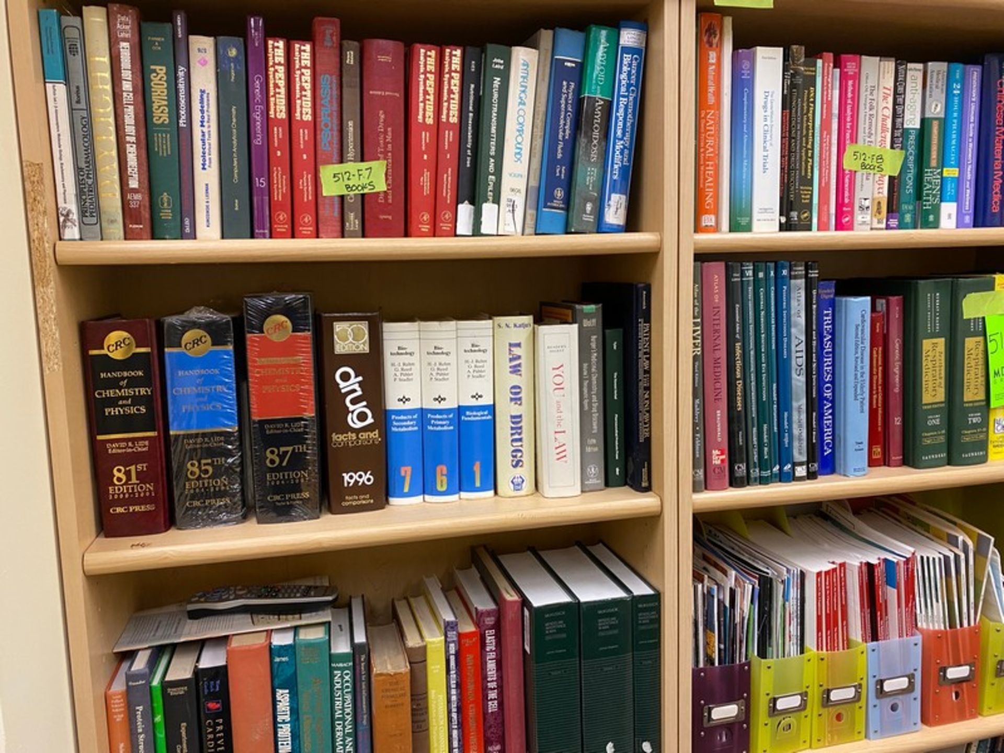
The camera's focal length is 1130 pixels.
For this image, determine the depth of the maroon book seen at (125, 424). Answer in a sentence.
Answer:
The distance between the lens and the maroon book seen at (125, 424) is 130 cm.
Work out how far the purple book seen at (184, 126) is from the camera's viewpoint. Answer in a sentence.
Answer:
The purple book seen at (184, 126) lies at roughly 128 cm from the camera.
What's the depth to the blue book seen at (784, 372)? Answer in a sentence.
Answer:
The picture puts the blue book seen at (784, 372) at a depth of 145 cm.
Please tell me the depth of the black book seen at (735, 374) as seen from the camera. Answer in a sentence.
Answer:
The distance between the lens and the black book seen at (735, 374) is 143 cm.
